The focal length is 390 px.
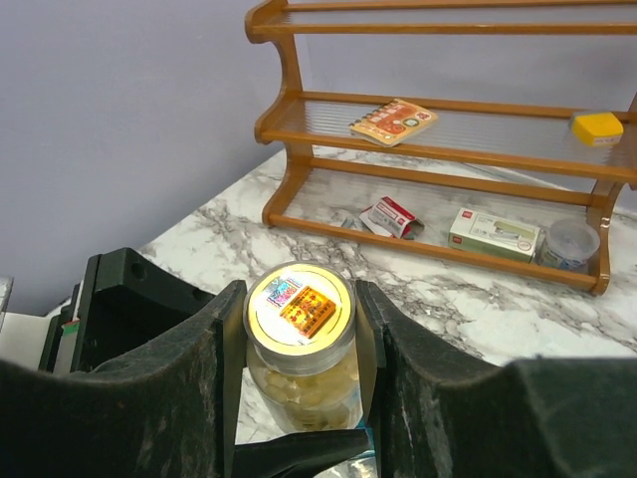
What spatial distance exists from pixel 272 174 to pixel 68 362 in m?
0.67

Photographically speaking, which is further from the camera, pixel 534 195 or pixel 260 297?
pixel 534 195

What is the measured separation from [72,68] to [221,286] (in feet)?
1.20

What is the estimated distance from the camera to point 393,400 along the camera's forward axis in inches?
3.23

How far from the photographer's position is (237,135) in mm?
788

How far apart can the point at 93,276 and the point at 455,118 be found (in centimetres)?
51.8

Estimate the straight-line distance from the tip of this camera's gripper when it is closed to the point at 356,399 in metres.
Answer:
0.05

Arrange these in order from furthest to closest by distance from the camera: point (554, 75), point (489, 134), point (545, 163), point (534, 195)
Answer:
1. point (534, 195)
2. point (554, 75)
3. point (489, 134)
4. point (545, 163)

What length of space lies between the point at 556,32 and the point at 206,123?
560 millimetres

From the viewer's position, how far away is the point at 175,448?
0.07m

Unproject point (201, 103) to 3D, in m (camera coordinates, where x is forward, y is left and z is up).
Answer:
(0.699, 0.213, 0.247)

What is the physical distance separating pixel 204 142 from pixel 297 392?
678mm

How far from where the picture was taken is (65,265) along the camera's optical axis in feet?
2.08

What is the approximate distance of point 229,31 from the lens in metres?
0.68

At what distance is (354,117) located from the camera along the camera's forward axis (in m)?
0.58

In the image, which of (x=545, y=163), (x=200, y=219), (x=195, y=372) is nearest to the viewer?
(x=195, y=372)

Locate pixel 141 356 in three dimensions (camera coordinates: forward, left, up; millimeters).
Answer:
(80, 37, -24)

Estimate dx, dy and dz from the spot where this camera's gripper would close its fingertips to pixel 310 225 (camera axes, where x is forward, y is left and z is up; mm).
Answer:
(470, 9, 42)

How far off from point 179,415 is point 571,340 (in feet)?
1.68

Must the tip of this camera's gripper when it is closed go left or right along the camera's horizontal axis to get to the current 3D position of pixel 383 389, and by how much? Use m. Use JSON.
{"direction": "right", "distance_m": 0.022}

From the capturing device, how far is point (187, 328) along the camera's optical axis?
3.83 inches

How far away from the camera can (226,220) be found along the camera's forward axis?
2.296 ft

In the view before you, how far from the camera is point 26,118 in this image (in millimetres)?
518

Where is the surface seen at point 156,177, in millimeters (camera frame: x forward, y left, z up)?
(693, 291, 112)

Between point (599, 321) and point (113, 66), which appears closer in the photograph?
point (599, 321)

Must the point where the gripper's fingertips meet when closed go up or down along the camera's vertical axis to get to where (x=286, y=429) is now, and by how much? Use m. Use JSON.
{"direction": "down", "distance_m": 0.066}

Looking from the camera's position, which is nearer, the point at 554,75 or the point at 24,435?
the point at 24,435
